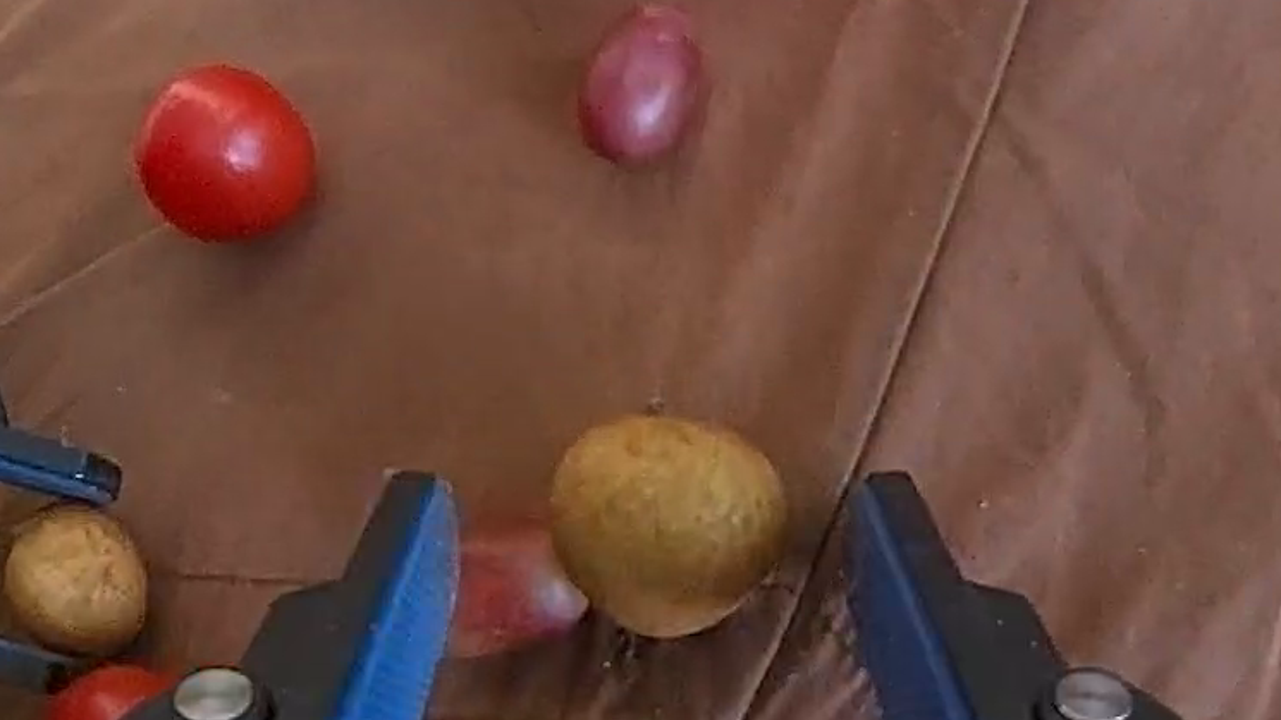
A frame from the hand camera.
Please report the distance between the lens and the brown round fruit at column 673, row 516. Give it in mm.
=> Around 115 mm.
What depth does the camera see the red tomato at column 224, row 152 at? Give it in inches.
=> Around 6.4 in.
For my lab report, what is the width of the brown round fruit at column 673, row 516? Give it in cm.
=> Around 2.7 cm.
